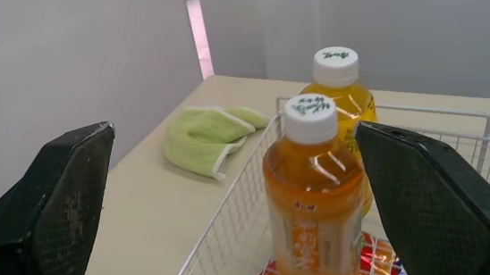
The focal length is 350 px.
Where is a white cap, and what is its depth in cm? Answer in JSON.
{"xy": [309, 113], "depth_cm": 19.8}
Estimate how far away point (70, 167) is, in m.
0.070
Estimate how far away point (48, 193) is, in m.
0.062
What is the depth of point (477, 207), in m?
0.060
